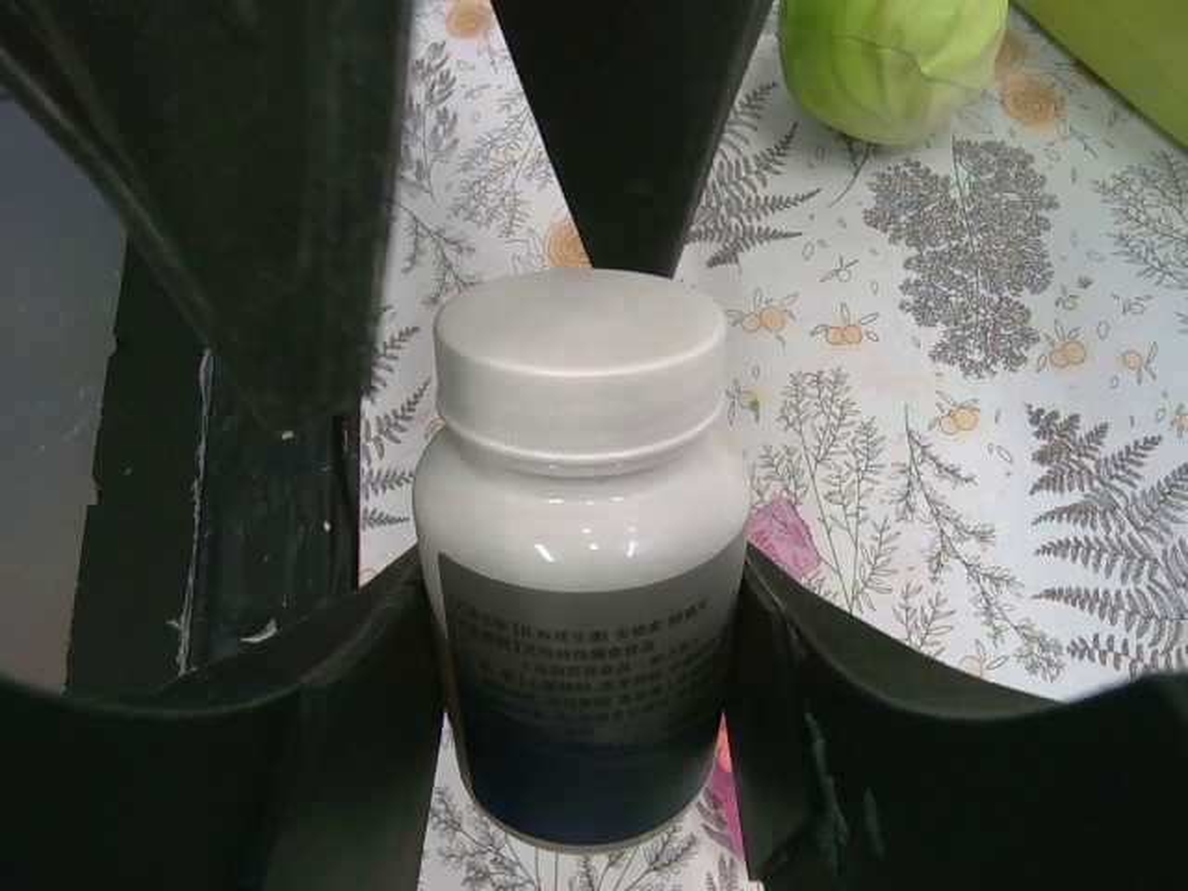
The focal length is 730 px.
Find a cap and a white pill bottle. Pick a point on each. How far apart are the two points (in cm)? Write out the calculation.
Cap: at (567, 366), depth ≈ 8.3 cm
White pill bottle: at (583, 487), depth ≈ 8.9 cm
Difference across the image ≈ 1.4 cm
Depth difference = 8.9 − 8.3 = 0.6 cm
Distance = √(difference across the image² + depth difference²) = √(1.4² + 0.6²) = 1.5 cm
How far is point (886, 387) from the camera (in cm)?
32.2
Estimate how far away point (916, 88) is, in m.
0.306
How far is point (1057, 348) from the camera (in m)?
0.321
